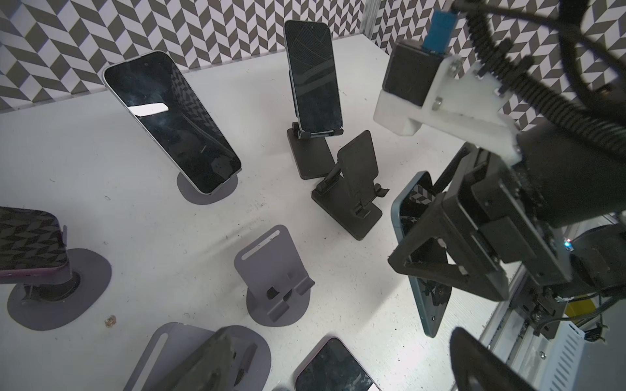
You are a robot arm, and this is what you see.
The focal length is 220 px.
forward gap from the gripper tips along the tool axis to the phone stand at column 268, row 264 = 11.3 cm.
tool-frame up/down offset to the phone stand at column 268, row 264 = Down: 6.0 cm.
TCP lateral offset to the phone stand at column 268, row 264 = Left: 6.5 cm.
